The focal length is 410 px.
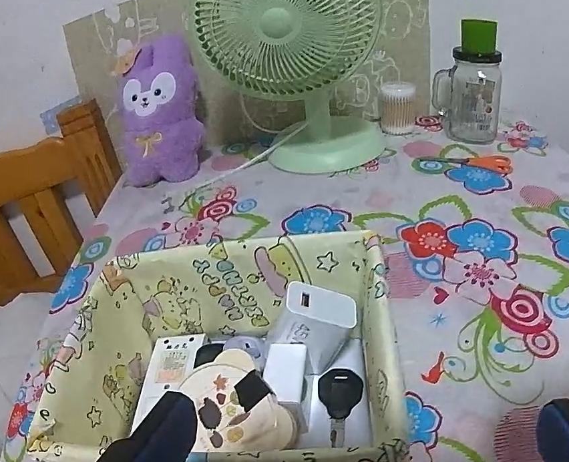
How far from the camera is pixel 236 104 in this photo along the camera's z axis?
0.665 metres

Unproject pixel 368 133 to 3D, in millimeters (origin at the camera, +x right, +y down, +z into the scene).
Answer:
(120, -144, 583)

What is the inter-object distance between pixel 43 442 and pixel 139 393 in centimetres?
11.1

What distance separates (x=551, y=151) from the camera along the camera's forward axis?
518 mm

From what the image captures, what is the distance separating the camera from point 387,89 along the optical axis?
596 millimetres

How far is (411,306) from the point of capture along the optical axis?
32.4 centimetres

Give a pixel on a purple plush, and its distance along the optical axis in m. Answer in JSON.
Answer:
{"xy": [159, 106], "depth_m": 0.565}

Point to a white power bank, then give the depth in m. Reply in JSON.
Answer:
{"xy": [323, 310], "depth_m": 0.252}

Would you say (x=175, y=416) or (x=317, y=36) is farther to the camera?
(x=317, y=36)

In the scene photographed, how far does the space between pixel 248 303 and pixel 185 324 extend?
0.194ft

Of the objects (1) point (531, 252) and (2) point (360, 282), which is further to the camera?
(1) point (531, 252)

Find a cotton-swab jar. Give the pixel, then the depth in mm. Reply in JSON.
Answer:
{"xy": [398, 106], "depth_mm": 597}

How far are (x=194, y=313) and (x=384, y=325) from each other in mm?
160

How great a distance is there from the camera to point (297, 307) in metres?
0.247

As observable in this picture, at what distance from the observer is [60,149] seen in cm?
63.8

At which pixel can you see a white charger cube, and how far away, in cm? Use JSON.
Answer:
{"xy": [286, 370], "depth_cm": 24.3}

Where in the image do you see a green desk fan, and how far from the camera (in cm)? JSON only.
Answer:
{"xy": [293, 39], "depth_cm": 41.1}

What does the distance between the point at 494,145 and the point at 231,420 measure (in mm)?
534

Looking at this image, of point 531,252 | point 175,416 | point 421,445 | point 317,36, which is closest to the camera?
point 175,416

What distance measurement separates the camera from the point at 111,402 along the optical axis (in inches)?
9.54

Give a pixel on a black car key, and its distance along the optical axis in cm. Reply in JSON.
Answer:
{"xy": [340, 393], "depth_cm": 26.1}

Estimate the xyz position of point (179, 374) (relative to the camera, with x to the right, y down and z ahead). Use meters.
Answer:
(-0.079, 0.101, 0.278)

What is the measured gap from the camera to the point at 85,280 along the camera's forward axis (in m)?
0.449
